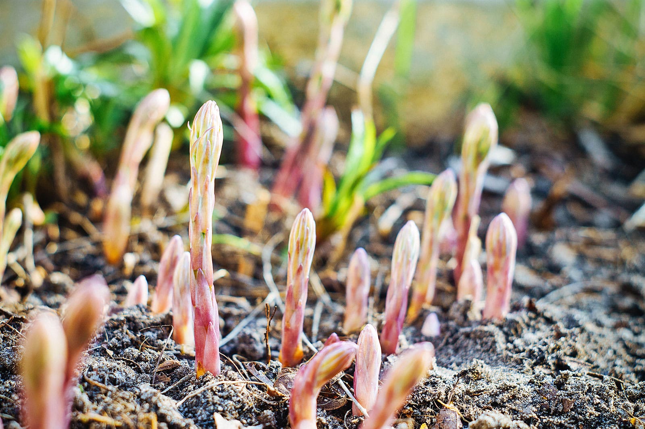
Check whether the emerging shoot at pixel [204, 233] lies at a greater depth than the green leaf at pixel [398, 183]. No
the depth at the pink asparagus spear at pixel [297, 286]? Around 33.7 cm.
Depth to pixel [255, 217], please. The camera is 50.2 cm from pixel [255, 217].
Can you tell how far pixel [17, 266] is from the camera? About 42.2 cm from the camera.
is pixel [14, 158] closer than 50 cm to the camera Yes
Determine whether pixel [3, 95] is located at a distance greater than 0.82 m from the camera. No
